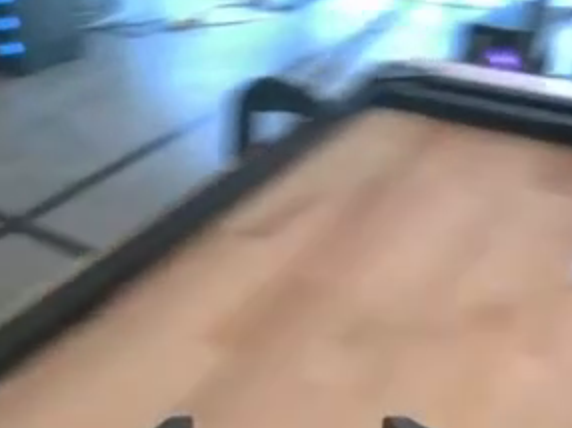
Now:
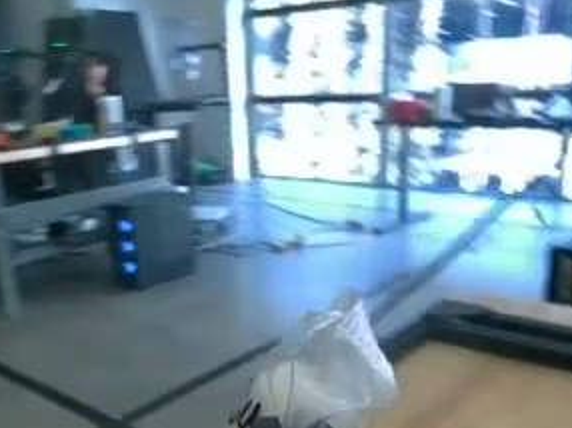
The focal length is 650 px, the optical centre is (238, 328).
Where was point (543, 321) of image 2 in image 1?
[484, 82]
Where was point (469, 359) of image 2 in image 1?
[412, 123]
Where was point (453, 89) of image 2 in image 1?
out of view
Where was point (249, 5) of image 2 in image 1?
out of view
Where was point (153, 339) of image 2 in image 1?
[44, 130]
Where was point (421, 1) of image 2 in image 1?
out of view
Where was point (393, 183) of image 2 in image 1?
out of view
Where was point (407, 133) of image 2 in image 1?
out of view
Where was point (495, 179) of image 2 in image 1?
out of view
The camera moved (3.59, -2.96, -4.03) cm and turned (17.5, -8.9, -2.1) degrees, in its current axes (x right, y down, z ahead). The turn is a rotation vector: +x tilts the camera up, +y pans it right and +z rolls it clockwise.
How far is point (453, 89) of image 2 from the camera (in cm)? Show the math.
In image 1: out of view, so can't triangulate
Estimated depth ≈ 416.4 cm
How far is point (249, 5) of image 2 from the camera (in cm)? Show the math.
In image 1: out of view, so can't triangulate
Estimated depth ≈ 539.7 cm
